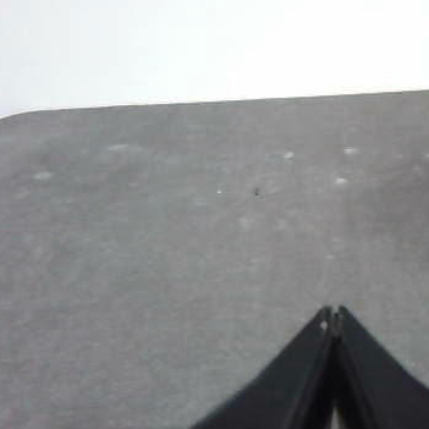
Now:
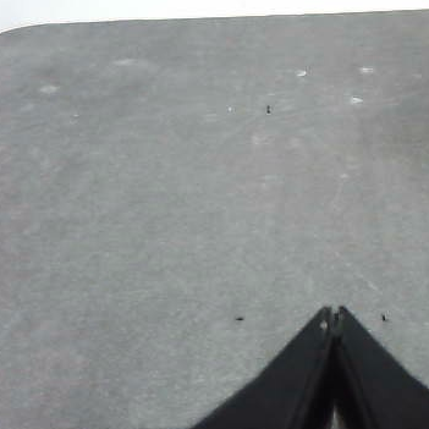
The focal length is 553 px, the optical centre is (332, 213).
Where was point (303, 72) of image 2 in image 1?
[290, 154]
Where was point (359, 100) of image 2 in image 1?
[344, 181]
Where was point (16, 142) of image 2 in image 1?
[9, 230]
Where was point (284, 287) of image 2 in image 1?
hidden
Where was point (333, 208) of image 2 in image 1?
[319, 291]
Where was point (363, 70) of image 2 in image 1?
[347, 151]
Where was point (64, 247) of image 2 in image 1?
[54, 338]
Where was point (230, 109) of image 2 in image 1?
[219, 192]
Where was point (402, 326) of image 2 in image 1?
hidden
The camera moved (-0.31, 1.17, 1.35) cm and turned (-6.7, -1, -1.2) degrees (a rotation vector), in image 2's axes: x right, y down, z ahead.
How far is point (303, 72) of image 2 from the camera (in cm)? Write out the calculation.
Match in image 1: (290, 154)
Lens distortion: small
Corrected for the turn = (290, 154) rotated by (6.7, 1, 1.2) degrees = (301, 87)
Disparity in y = 87 - 72 = 15 px
Pixels from centre = 87 - 213 = -126 px
Depth = (focal length · move down - pixels from centre · move ahead) / disparity = (553 · 1.17 - (-126) · 1.35) / 15 = (647.01 - (-170.1)) / 15 = 817.11 / 15 = 54.5 cm
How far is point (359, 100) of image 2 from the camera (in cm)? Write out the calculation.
Match in image 1: (344, 181)
Lens distortion: small
Corrected for the turn = (344, 181) rotated by (6.7, 1, 1.2) degrees = (355, 116)
Disparity in y = 116 - 100 = 16 px
Pixels from centre = 116 - 213 = -97 px
Depth = (focal length · move down - pixels from centre · move ahead) / disparity = (553 · 1.17 - (-97) · 1.35) / 16 = (647.01 - (-130.95)) / 16 = 777.96 / 16 = 48.6 cm
